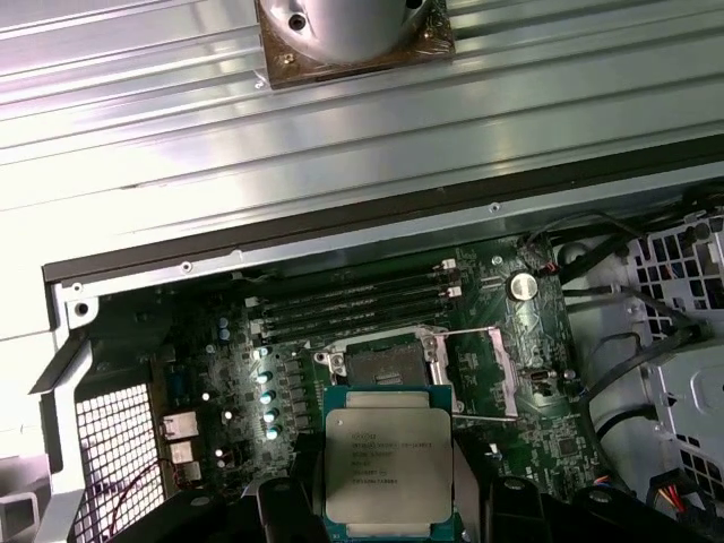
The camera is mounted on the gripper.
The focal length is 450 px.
The spot at x=509, y=378 is how far from the camera? Round it. Write numbers in words. Twenty-nine centimetres.
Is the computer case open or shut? The computer case is open, with its circuit board exposed.
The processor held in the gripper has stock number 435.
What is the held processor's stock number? The held processor's stock number is 435.
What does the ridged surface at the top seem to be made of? It seems to be made of shiny metal.
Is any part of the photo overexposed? Yes, the left side is washed out by bright light.
